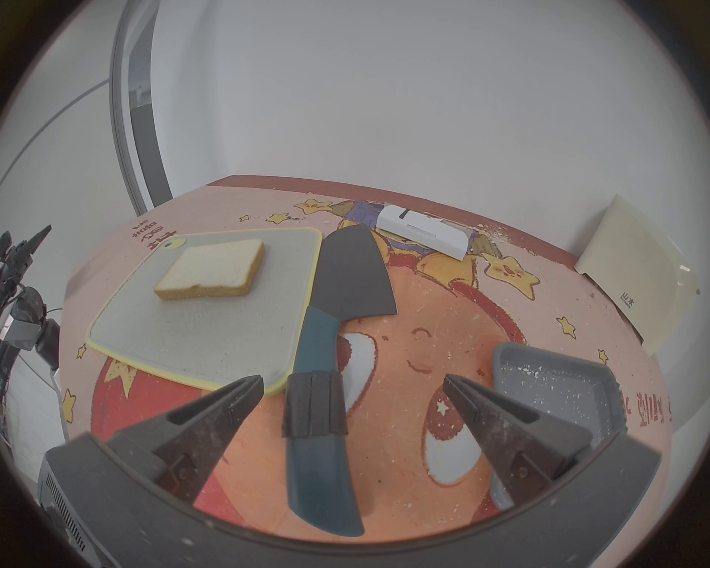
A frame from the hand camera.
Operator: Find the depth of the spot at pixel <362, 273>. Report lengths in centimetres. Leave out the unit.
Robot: 17.5
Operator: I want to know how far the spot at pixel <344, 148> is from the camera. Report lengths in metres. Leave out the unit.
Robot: 0.379
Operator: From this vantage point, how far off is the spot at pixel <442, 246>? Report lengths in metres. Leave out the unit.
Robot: 0.209
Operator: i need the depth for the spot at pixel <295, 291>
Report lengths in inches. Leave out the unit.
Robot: 6.1
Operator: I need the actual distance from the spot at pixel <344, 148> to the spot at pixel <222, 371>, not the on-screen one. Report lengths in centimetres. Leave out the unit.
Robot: 46.0
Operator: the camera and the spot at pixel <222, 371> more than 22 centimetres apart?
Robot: Nope.
